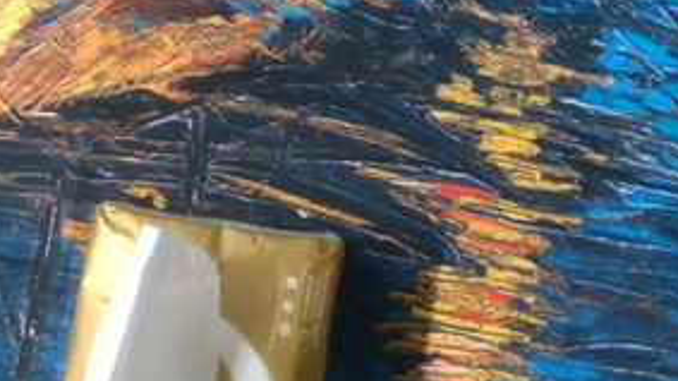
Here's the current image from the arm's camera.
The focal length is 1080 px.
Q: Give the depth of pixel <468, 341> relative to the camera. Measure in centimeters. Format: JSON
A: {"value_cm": 40}
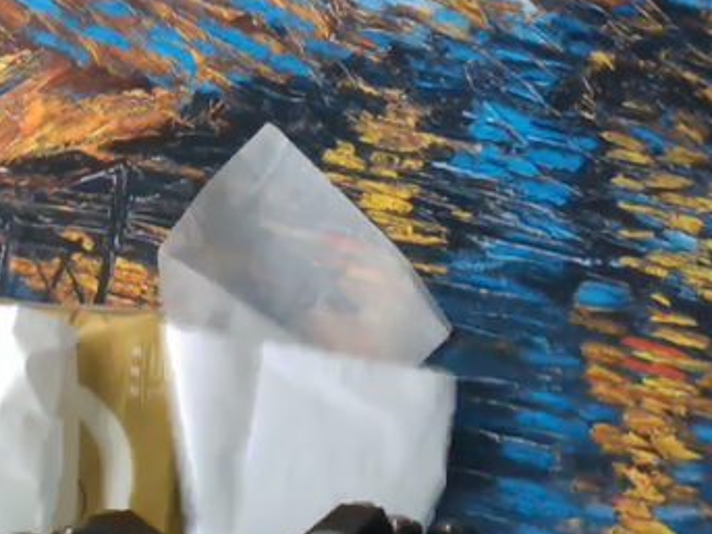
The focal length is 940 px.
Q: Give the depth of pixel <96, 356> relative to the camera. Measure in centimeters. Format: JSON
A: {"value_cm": 37}
